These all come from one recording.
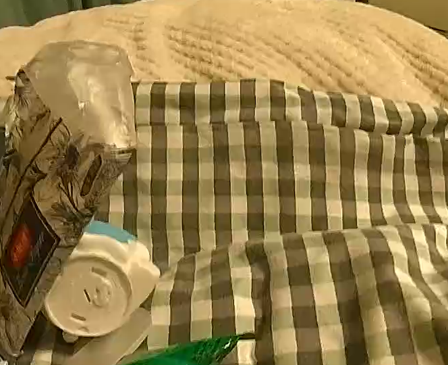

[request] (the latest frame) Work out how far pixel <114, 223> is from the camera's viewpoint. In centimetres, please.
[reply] About 24.0 cm
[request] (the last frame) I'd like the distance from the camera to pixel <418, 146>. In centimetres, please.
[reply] About 24.5 cm
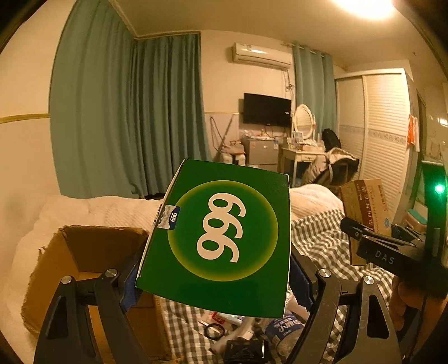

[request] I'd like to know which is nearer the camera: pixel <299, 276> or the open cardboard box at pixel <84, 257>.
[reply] Pixel <299, 276>
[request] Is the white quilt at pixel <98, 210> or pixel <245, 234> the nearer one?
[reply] Pixel <245, 234>
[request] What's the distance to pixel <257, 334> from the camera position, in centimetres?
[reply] About 23.0 cm
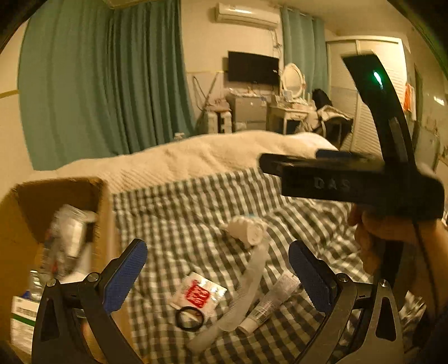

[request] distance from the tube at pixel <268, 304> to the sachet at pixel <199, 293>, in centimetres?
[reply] About 9.5 cm
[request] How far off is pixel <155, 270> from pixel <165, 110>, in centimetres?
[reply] About 209.8 cm
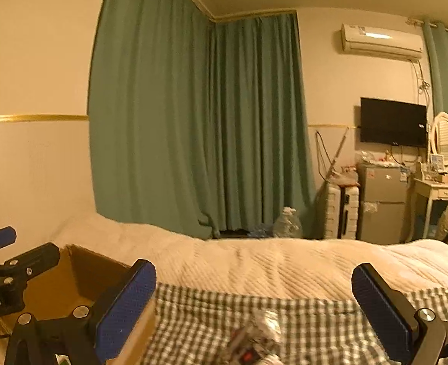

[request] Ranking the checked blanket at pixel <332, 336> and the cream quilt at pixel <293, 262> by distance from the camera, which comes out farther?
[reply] The cream quilt
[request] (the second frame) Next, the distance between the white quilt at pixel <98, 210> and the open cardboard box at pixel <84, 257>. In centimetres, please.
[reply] About 37.0 cm
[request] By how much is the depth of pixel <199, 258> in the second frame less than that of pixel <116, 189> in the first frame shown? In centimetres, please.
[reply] 16.2 cm
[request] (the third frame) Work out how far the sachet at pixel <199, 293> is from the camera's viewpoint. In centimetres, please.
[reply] About 20.7 cm
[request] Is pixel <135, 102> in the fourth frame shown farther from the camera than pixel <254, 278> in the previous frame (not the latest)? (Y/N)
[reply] Y
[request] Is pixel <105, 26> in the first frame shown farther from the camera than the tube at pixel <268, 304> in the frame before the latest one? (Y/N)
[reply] Y
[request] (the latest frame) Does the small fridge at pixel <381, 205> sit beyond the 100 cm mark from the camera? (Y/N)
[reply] Y
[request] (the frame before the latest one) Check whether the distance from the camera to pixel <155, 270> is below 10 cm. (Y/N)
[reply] N
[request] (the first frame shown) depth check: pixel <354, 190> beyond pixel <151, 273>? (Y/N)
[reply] Y
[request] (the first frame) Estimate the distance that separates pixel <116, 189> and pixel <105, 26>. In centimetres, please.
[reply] About 20.3 cm
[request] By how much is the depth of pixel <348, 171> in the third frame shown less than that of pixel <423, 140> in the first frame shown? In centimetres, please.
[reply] 17.7 cm
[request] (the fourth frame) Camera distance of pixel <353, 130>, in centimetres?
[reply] About 194.1 cm
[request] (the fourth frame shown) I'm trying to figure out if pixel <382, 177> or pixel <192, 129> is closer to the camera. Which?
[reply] Pixel <382, 177>
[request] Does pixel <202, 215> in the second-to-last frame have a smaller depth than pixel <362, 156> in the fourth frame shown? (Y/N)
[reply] Y
